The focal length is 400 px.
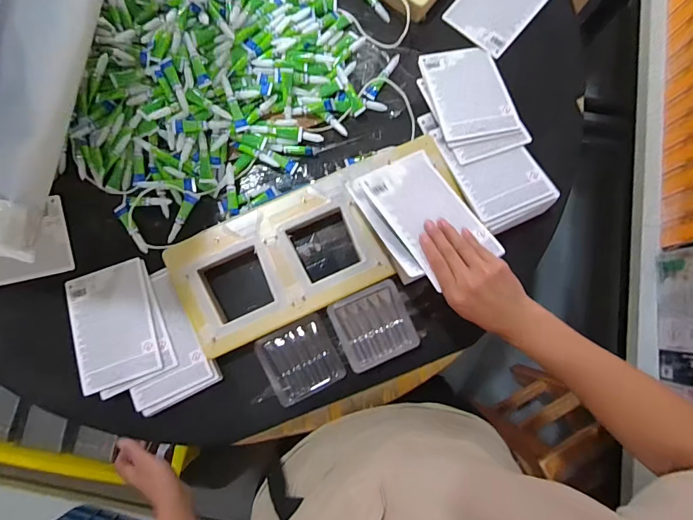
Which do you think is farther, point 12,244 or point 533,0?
point 533,0

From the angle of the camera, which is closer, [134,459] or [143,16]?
[134,459]

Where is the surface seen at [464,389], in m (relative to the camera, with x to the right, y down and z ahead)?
(0.393, 0.431, 1.327)

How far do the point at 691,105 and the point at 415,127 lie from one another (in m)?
0.398

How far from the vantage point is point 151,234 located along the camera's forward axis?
60.2 cm

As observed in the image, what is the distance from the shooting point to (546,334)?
1.382 ft

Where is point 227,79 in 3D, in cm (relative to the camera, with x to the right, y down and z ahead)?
(-17.7, -26.6, 58.9)

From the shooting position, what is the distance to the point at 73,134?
23.83 inches

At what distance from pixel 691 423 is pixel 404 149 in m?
0.450

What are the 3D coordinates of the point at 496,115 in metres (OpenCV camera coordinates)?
(0.226, -0.217, 0.598)

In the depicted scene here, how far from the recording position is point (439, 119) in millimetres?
604

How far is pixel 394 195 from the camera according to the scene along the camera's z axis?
1.613 ft

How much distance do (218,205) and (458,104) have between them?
0.396 meters

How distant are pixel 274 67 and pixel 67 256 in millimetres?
417

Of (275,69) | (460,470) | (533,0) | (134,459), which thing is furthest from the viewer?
(533,0)

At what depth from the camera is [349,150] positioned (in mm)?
622

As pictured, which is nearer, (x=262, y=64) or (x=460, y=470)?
(x=460, y=470)

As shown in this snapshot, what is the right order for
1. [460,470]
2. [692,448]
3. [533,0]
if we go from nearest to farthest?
[460,470]
[692,448]
[533,0]

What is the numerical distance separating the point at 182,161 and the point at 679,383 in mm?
765

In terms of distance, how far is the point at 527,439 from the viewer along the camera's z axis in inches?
36.72

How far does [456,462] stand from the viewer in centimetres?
30.7

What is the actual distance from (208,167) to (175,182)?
63 millimetres

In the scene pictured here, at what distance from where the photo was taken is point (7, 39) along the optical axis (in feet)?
1.466
